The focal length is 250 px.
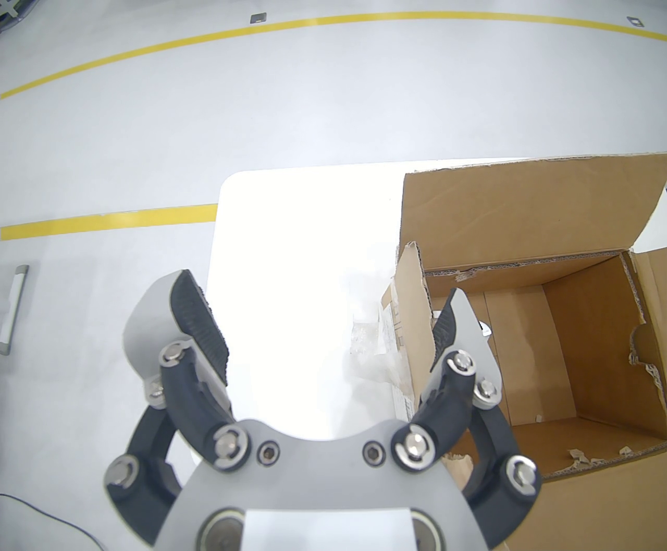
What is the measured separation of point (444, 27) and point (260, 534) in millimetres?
2337

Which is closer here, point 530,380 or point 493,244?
point 493,244

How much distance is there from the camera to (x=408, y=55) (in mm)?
1425

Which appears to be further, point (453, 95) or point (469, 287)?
point (453, 95)

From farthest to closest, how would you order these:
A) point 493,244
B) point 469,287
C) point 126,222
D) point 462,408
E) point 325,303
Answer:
point 126,222
point 325,303
point 469,287
point 493,244
point 462,408

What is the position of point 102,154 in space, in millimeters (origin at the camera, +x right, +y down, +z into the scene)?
(-1348, -750, 1418)

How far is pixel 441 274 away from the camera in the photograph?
1.002 feet

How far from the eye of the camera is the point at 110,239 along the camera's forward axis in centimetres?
125.9

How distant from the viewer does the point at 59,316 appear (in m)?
1.17

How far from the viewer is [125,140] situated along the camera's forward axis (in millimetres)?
1429

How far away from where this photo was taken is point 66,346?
112.4 centimetres

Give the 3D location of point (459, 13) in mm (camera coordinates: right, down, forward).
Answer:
(921, -1793, 1515)

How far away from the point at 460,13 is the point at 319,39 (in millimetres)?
989

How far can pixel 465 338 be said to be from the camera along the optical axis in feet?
0.31

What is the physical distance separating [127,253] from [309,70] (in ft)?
4.82

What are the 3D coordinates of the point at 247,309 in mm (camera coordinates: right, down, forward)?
(-144, 60, 467)

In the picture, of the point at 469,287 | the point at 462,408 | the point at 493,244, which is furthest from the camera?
the point at 469,287

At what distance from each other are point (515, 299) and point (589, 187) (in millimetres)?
247

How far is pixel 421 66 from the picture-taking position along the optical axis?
4.574ft

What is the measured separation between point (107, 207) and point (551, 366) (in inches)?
74.98

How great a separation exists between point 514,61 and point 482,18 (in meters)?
0.47

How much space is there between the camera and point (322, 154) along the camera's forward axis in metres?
1.28

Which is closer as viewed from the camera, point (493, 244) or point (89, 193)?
point (493, 244)
